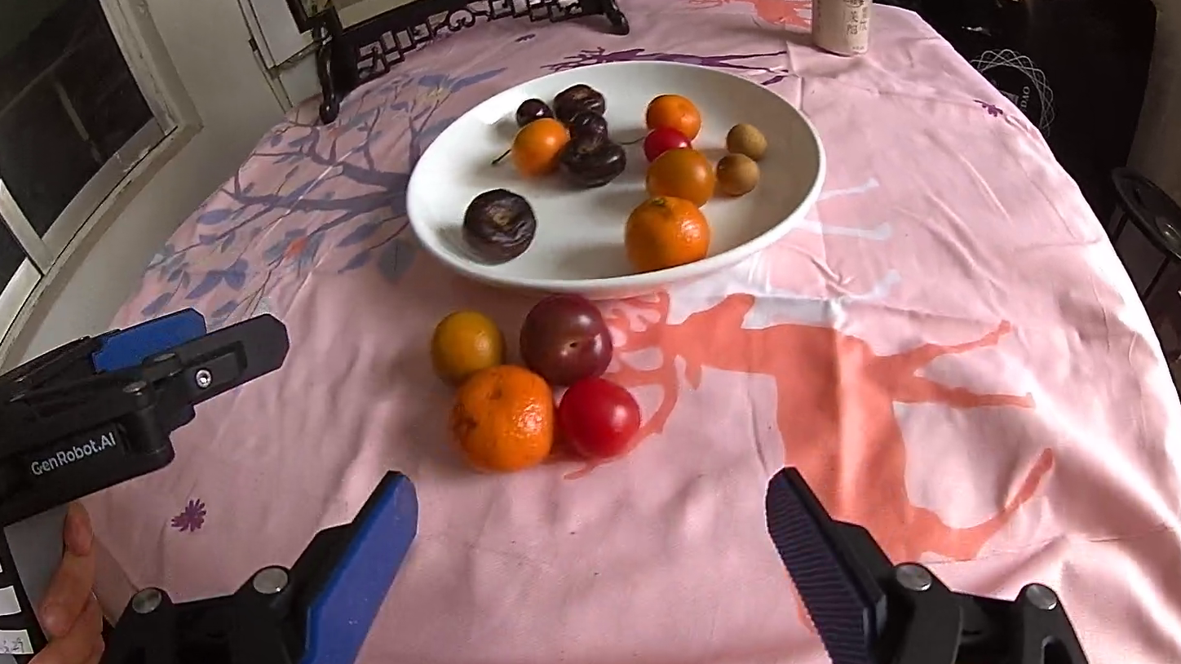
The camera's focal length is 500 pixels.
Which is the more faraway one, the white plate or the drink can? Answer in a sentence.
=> Between the white plate and the drink can, the more distant from the lens is the drink can.
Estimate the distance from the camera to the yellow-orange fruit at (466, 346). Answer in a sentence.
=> The photo places the yellow-orange fruit at (466, 346) at a depth of 21.1 cm.
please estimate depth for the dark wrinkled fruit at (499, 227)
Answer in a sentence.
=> The range from the camera to the dark wrinkled fruit at (499, 227) is 26.1 cm.
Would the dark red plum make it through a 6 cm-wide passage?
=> Yes
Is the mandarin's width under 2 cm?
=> No
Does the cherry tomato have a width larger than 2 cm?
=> Yes
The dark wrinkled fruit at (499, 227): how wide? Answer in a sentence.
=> The breadth of the dark wrinkled fruit at (499, 227) is about 4.1 cm.
